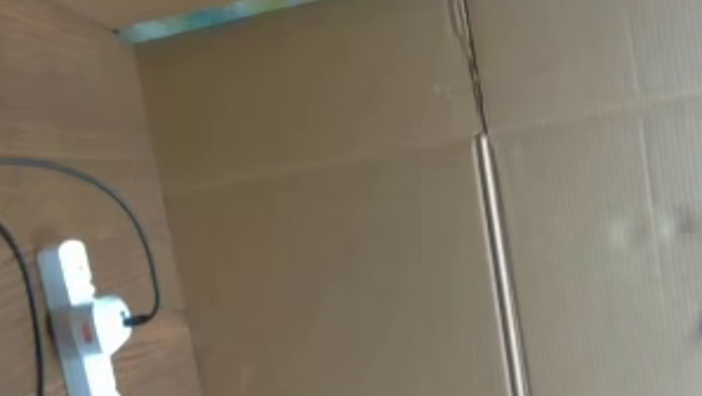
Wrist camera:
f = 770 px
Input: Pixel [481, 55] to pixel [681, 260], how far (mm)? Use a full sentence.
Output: distance from pixel [481, 55] to pixel [681, 260] is roughly 360 millimetres
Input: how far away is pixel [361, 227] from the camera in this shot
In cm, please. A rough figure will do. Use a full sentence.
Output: From where the picture was taken, pixel [361, 227] is about 104 centimetres away.
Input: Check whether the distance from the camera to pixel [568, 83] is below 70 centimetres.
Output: no
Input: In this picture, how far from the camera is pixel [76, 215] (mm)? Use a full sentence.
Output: Pixel [76, 215] sits 758 millimetres from the camera.
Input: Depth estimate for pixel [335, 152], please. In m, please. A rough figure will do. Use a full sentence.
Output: The z-distance from the camera to pixel [335, 152] is 1.04 metres.
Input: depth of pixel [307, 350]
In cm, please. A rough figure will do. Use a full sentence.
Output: The range from the camera to pixel [307, 350] is 105 centimetres.
